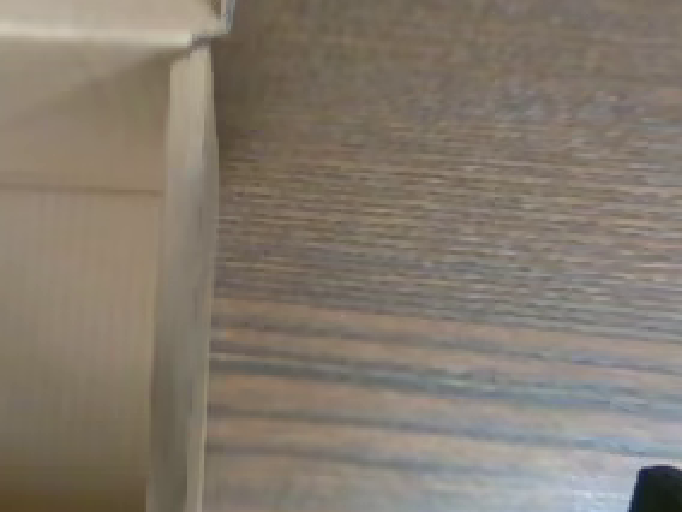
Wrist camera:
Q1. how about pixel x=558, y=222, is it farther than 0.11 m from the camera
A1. Yep.

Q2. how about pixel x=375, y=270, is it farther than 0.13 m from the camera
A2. Yep.

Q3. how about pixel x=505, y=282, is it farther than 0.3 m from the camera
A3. Nope.

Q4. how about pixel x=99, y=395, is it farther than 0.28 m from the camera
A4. Nope.

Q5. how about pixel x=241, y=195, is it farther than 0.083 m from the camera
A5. Yep.

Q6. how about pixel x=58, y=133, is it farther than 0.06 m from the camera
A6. Yep.

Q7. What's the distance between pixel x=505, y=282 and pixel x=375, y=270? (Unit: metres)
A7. 0.032 m.

